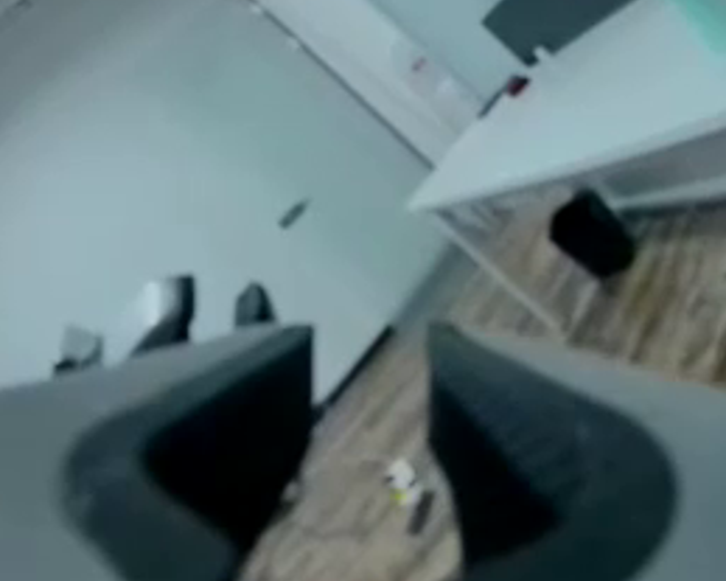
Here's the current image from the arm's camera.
How far back from the lens is the spot at (x=419, y=105), in meters? Answer: 2.23
Camera-to-spot at (x=360, y=254) range, in meters? Answer: 2.55
Guess how far the spot at (x=130, y=105) is from the lens. (in meters) Answer: 2.23
Any idea how far the spot at (x=248, y=18) is from the spot at (x=15, y=158), in meters? Answer: 1.80
Depth reading at the spot at (x=707, y=206), in meters? Answer: 1.24
Identify whichever of the spot at (x=248, y=18) and the spot at (x=584, y=301) lies farther from the camera. Answer: spot at (x=248, y=18)
Camera-to-spot at (x=15, y=158) range, in meters? Answer: 2.17
